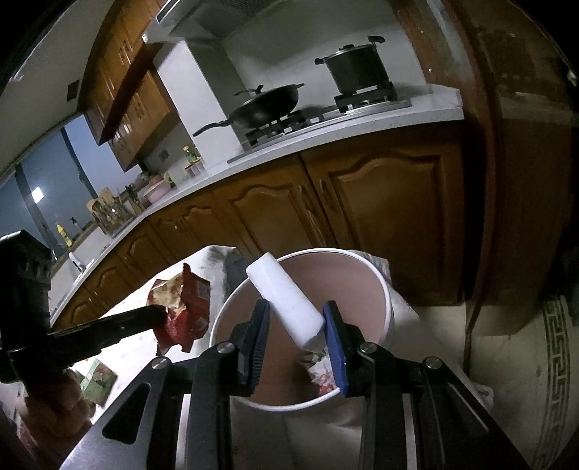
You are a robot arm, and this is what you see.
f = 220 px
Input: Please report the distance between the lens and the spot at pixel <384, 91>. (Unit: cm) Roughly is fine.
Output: 54 cm
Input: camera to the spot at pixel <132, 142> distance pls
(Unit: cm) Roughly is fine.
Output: 132 cm
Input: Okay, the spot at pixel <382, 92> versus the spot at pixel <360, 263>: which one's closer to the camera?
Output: The spot at pixel <360, 263>
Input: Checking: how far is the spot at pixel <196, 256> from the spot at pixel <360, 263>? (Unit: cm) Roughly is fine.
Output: 42 cm
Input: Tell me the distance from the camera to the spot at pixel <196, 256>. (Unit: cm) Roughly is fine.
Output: 51 cm
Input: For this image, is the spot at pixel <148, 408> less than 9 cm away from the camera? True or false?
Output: True
